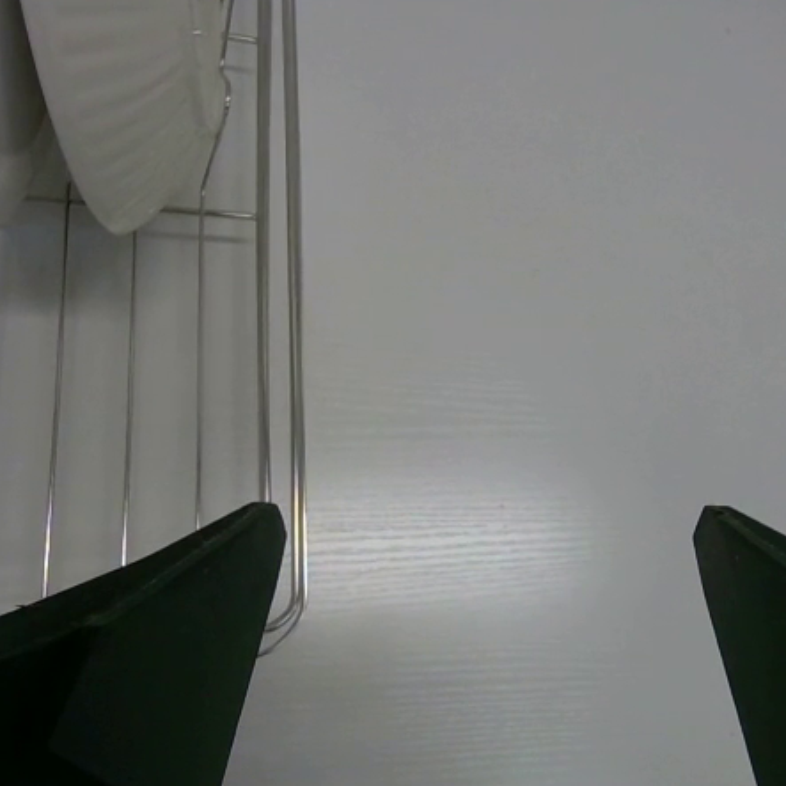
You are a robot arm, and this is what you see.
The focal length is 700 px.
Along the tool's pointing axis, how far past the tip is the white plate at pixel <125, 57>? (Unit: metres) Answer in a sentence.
Along where the gripper points, the separation between its tips and the white plate at pixel <125, 57> is 0.156 metres.
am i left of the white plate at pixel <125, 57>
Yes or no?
no
